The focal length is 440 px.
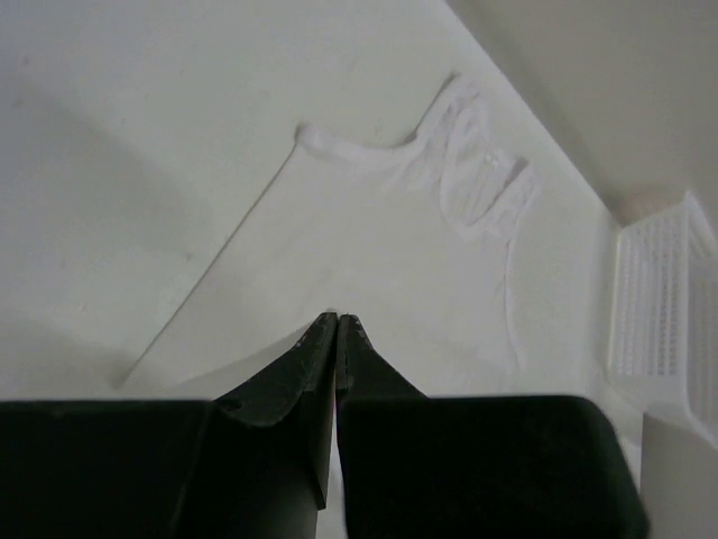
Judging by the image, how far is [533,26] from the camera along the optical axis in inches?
20.01

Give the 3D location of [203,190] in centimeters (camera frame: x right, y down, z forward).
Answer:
(-9.6, -5.6, 28.6)

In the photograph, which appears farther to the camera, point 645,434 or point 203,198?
point 645,434

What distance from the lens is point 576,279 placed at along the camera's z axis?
2.008 feet

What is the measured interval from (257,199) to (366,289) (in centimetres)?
11.6

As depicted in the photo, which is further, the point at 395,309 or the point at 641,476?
the point at 641,476

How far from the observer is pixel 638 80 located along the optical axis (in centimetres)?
52.7

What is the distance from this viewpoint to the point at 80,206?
0.789 ft

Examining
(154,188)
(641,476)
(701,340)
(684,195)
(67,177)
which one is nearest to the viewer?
(67,177)

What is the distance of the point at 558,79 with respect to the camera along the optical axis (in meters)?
0.561

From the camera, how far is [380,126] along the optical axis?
395mm

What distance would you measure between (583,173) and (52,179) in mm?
690

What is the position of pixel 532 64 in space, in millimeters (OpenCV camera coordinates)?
(232, -270, 554)

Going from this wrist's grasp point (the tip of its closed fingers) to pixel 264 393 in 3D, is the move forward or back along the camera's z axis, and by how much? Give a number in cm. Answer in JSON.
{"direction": "back", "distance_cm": 6.8}

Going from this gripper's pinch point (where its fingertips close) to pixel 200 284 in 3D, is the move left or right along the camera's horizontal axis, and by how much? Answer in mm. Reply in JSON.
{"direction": "left", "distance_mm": 91}

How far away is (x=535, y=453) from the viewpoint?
31mm

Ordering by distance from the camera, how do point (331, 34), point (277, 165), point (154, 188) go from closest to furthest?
point (154, 188) < point (277, 165) < point (331, 34)

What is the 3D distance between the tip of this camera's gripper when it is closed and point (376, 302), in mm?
222

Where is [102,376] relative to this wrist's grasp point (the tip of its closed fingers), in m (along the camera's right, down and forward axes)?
(-0.132, 0.039, 0.089)

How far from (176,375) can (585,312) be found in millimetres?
566

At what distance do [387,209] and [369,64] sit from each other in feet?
0.440

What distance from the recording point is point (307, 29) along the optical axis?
355 mm

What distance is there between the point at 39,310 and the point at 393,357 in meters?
0.254

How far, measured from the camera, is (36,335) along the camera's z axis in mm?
222

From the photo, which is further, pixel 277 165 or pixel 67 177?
pixel 277 165

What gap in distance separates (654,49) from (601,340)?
1.266 feet

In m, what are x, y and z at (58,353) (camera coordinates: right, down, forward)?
(-0.153, 0.041, 0.228)
